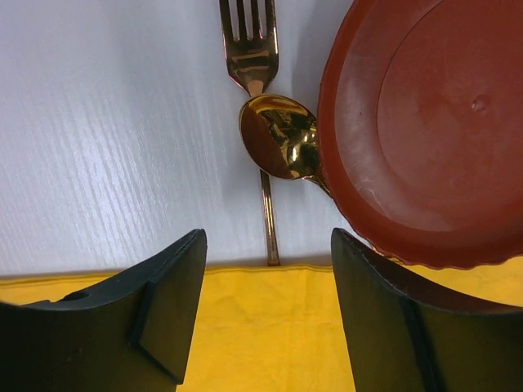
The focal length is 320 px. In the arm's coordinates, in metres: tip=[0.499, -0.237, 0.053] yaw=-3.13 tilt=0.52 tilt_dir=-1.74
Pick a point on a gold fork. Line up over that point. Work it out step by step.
Gold fork: at (249, 49)
Going straight down, the gripper lands at: (263, 214)
Gap right in the picture ≈ -0.005 m
Gap up in the picture ≈ 0.082 m
Picture right, in the arm's axes = (cos(yaw), sin(yaw)) = (cos(-3.13), sin(-3.13)) = (-1.000, -0.012)
Picture up, in the arm's axes = (-sin(yaw), cos(yaw)) = (0.012, -1.000)
Move = gap right · picture right + gap up · picture up = -0.005 · (-1.000, -0.012) + 0.082 · (0.012, -1.000) = (0.006, -0.082) m
Target = tip + move = (0.499, -0.237) + (0.006, -0.082) = (0.505, -0.319) m
Distance to move = √(0.006² + (-0.082)²) = 0.082 m
Already lined up (within 0.02 m)? 0.082 ≥ 0.02, so no
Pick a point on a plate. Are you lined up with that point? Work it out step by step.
Plate: at (425, 123)
Going straight down, the gripper lands at: (263, 214)
Gap right in the picture ≈ 0.082 m
Gap up in the picture ≈ 0.048 m
Picture right, in the arm's axes = (cos(yaw), sin(yaw)) = (cos(-3.13), sin(-3.13)) = (-1.000, -0.012)
Picture up, in the arm's axes = (-sin(yaw), cos(yaw)) = (0.012, -1.000)
Move = gap right · picture right + gap up · picture up = 0.082 · (-1.000, -0.012) + 0.048 · (0.012, -1.000) = (-0.081, -0.049) m
Target = tip + move = (0.499, -0.237) + (-0.081, -0.049) = (0.418, -0.286) m
Distance to move = √((-0.081)² + (-0.049)²) = 0.095 m
Lined up (within 0.02 m)? 0.095 ≥ 0.02, so no
